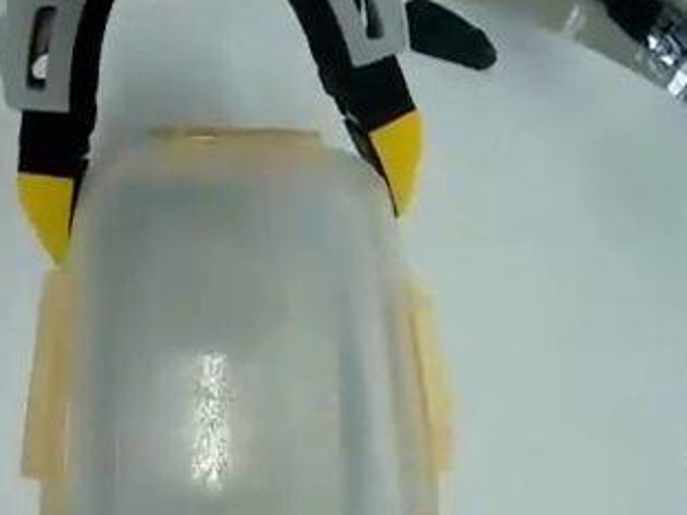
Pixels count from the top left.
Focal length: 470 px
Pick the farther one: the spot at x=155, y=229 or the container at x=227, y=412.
the spot at x=155, y=229
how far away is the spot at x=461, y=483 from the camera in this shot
0.192 meters
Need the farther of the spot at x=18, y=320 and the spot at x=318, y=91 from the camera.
the spot at x=318, y=91
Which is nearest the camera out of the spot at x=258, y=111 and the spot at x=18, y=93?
the spot at x=18, y=93
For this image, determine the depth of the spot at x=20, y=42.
0.103 meters
